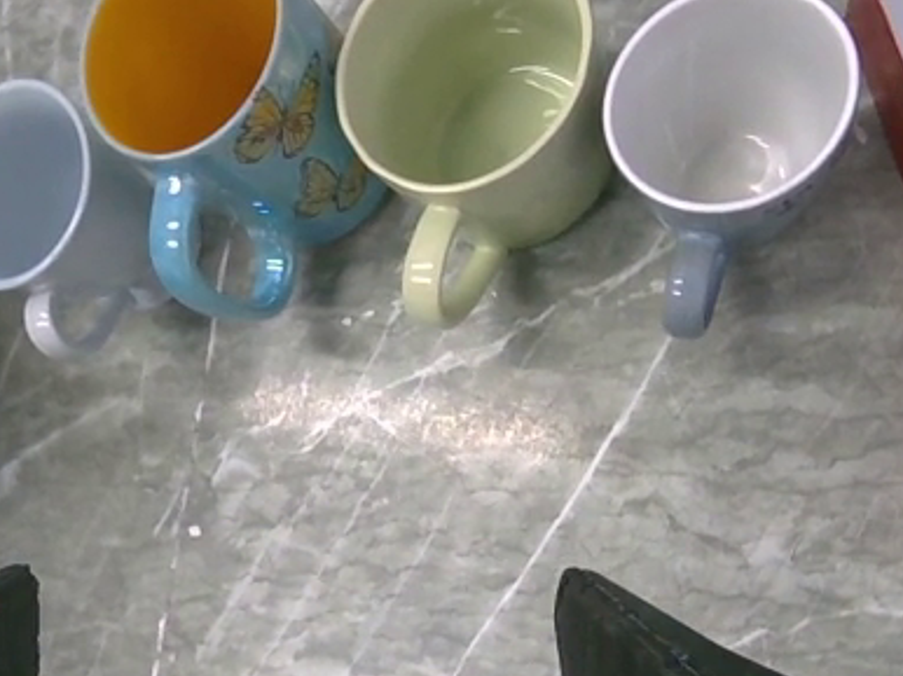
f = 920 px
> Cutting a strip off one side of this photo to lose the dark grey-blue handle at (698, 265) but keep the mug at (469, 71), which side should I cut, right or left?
right
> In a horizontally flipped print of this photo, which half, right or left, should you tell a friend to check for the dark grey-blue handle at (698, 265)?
left
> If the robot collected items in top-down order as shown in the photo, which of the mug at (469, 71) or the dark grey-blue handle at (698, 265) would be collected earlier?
the mug
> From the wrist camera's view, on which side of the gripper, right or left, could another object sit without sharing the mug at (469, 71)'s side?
left
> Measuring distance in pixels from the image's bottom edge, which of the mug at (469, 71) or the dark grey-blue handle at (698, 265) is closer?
the dark grey-blue handle
